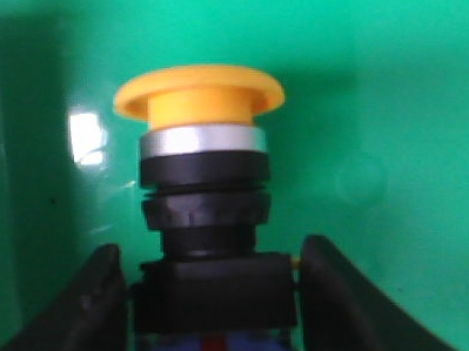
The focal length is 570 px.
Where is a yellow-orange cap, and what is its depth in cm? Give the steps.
Location: (179, 95)
Opposite edges: (115, 101), (283, 90)
Span in pixels = √((283 - 115)² + (101 - 90)²) = 168 px
Physical span ≈ 3.6 cm
Depth = focal length · physical span / span in pixels = 570 · 3.6 / 168 = 12.2 cm
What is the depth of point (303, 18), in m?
0.178
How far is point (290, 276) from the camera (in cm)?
10.6
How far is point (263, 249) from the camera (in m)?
0.172
